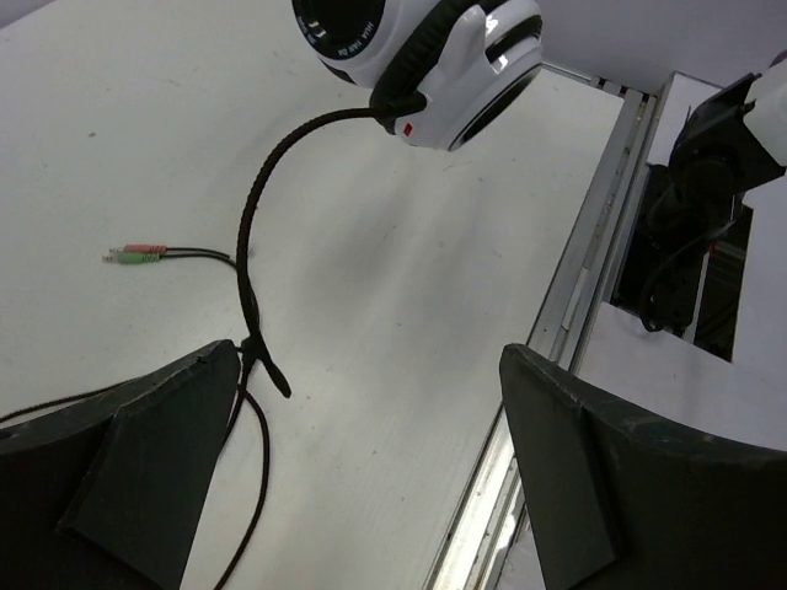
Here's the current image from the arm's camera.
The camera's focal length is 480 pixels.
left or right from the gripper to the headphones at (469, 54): Right
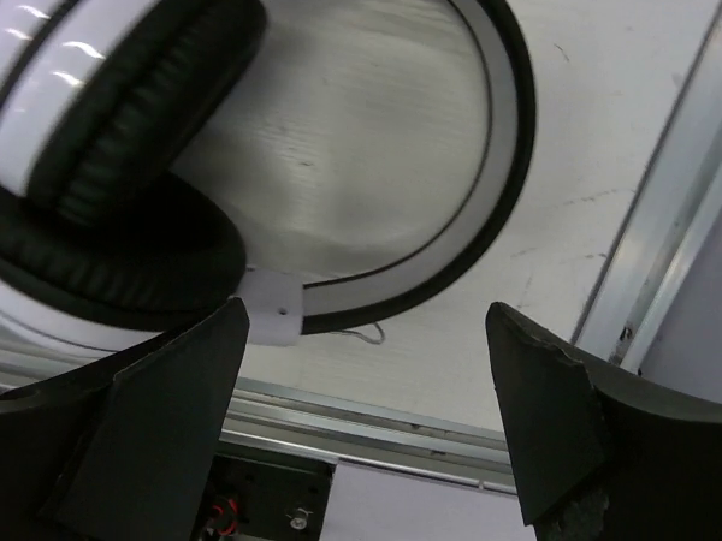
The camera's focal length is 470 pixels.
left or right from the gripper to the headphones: Left
